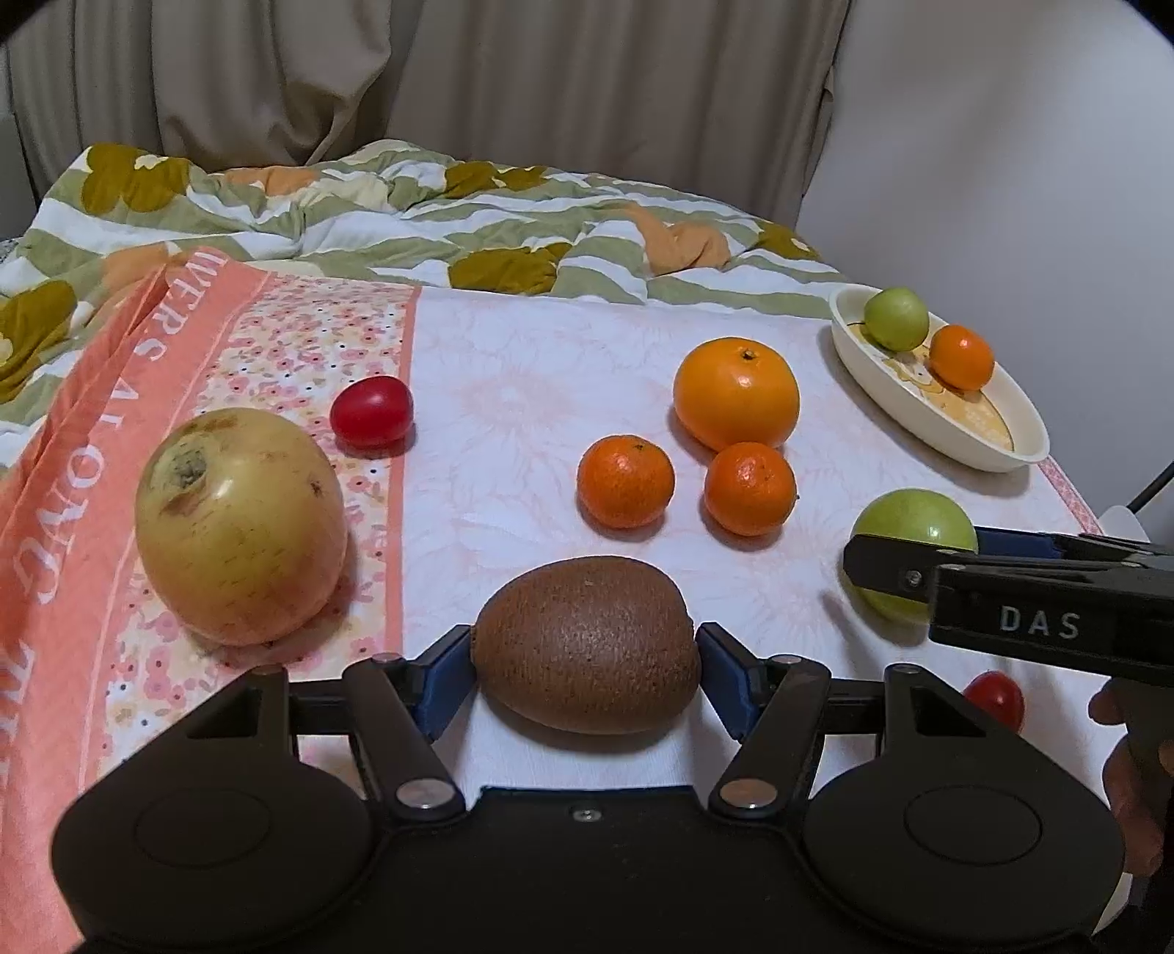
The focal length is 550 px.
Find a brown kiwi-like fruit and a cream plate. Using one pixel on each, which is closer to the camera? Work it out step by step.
Brown kiwi-like fruit: at (585, 643), depth ≈ 13.0 cm
Cream plate: at (996, 428), depth ≈ 33.8 cm
Comparison: 13.0 < 33.8
Answer: brown kiwi-like fruit
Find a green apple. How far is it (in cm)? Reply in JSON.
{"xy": [894, 312], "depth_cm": 34.3}
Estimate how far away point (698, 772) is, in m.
0.153
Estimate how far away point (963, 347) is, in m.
0.338
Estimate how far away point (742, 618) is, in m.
0.194
